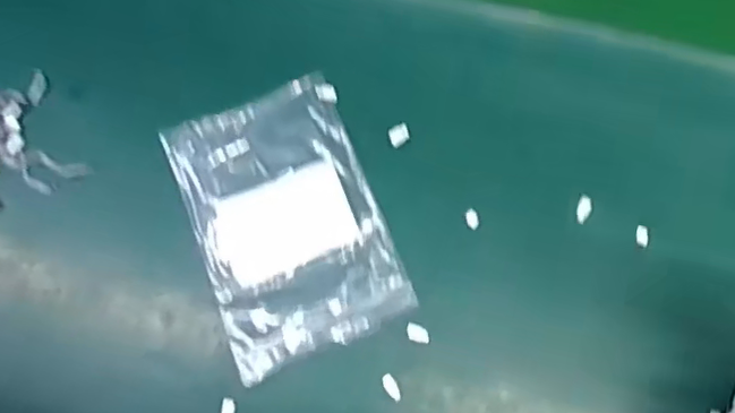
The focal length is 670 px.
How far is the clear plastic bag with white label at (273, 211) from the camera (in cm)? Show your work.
Opposite edges: (244, 103), (338, 346)
Physical size: about 14.5 cm
Apparent size = sqrt((338 - 244)^2 + (346 - 103)^2) = 261 px
Depth = focal length * physical size / apparent size = 670 * 14.5 / 261 = 37.2 cm
